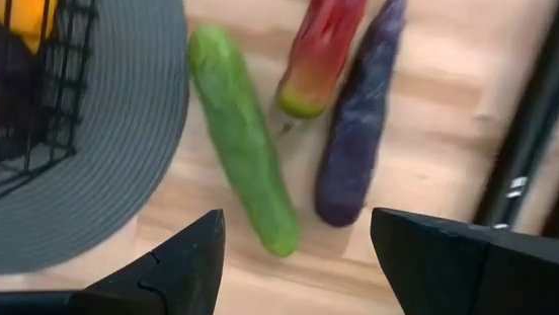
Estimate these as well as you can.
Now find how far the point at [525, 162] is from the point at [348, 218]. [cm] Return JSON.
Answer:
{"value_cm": 14}
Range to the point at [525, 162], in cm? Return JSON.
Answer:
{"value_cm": 24}
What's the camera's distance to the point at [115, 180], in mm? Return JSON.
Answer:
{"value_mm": 257}
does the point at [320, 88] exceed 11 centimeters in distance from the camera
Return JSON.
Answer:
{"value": true}
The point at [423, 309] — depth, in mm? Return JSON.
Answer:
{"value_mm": 79}
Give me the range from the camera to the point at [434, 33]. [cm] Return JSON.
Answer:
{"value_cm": 24}
